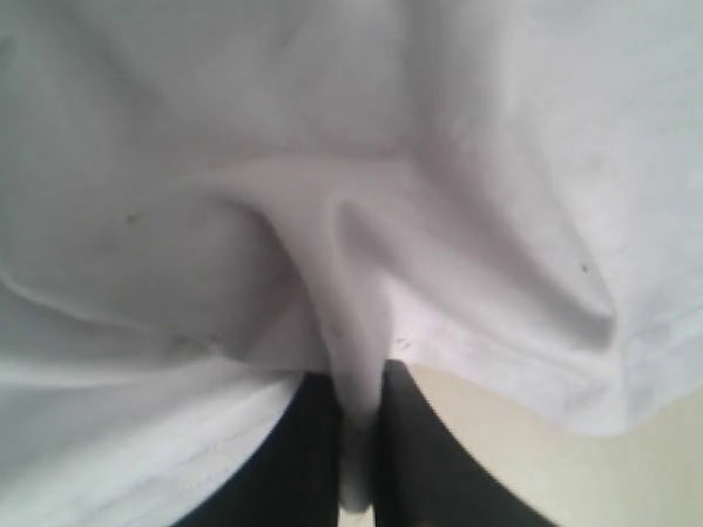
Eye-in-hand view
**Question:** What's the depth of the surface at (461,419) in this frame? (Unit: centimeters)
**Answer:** Roughly 15 centimetres.

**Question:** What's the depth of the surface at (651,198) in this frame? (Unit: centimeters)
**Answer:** Roughly 15 centimetres.

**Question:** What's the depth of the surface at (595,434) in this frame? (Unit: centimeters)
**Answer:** Roughly 16 centimetres.

